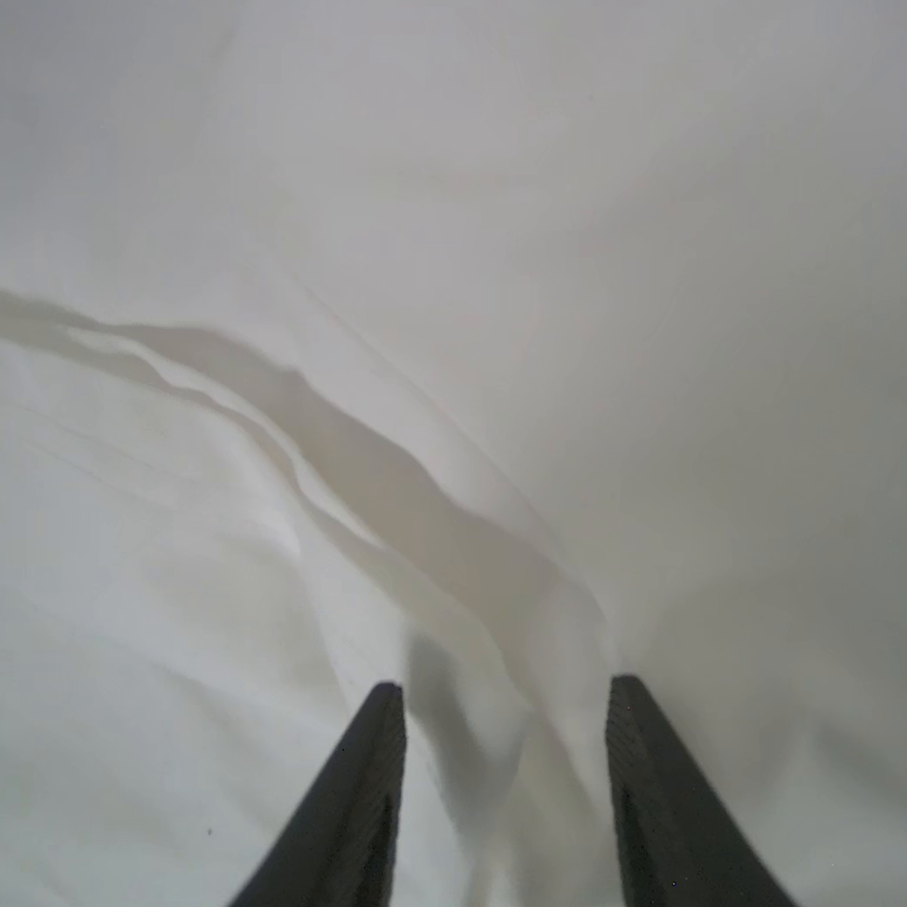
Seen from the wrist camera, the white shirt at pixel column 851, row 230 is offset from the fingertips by 5.6 centimeters to the right.
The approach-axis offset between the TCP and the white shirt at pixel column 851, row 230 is 3.4 centimeters.
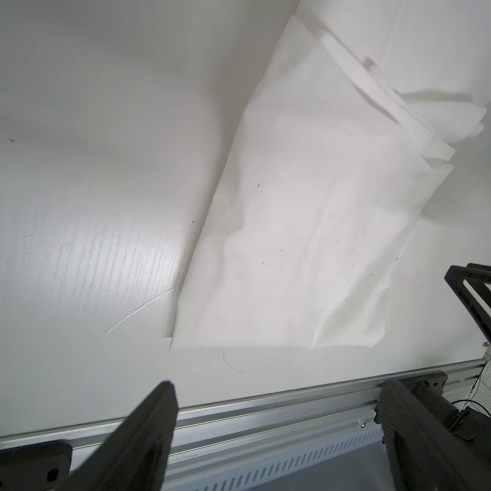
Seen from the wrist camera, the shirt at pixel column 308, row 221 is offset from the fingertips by 2.6 centimeters to the right.
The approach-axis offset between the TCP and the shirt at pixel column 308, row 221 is 16.3 centimeters.
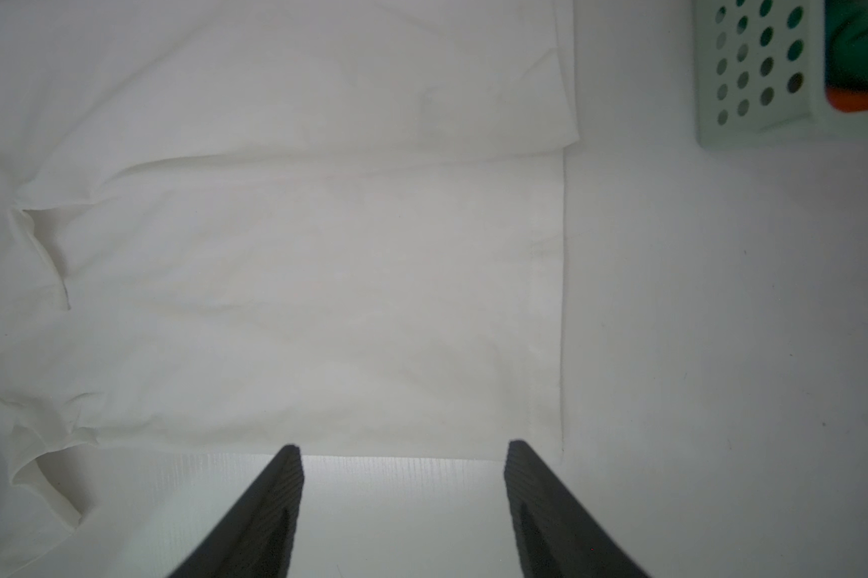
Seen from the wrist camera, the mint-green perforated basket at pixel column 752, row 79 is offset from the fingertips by 19.8 centimeters to the right.
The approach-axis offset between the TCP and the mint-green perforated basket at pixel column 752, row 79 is 15.5 centimeters.
